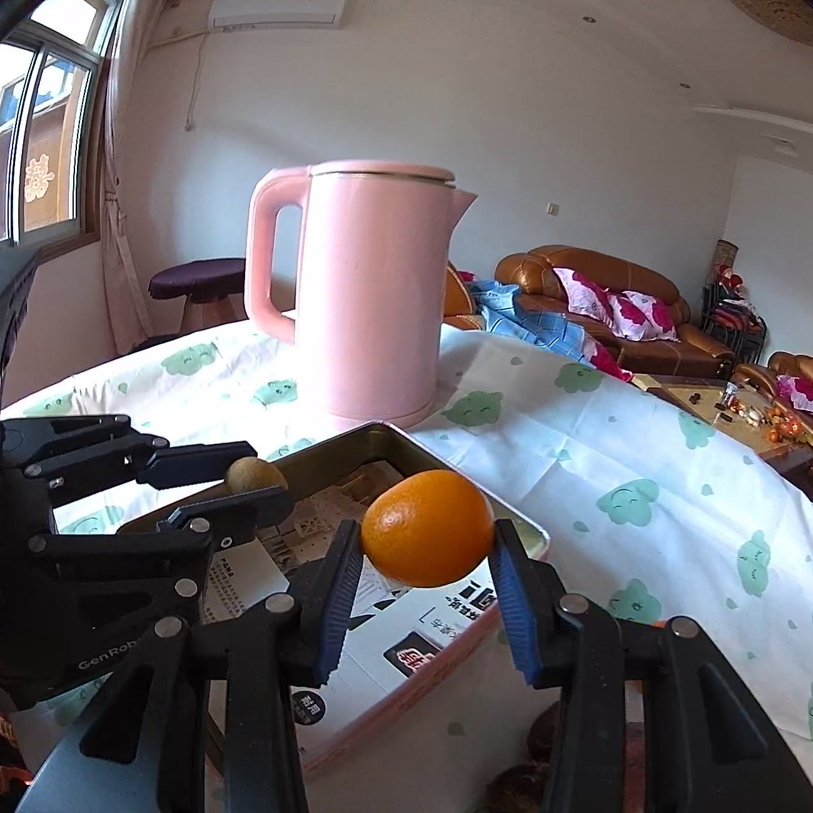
* **the smooth orange grip opening:** 38 mm
* **camera depth of the smooth orange:** 100 mm
* **est. distance the metal tray at x=535, y=532 to the smooth orange at x=428, y=529:** 122 mm
